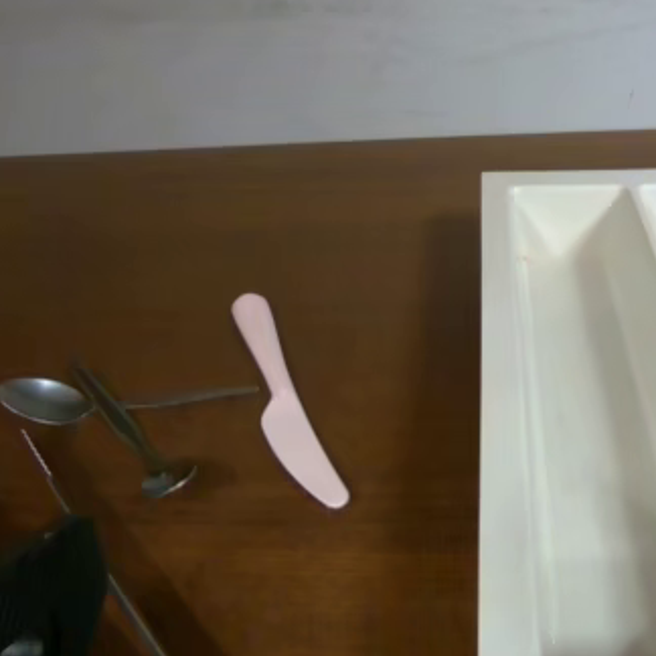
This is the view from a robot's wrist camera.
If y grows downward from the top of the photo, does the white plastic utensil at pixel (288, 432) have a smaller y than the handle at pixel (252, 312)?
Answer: no
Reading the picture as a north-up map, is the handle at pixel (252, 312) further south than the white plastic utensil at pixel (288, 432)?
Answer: no
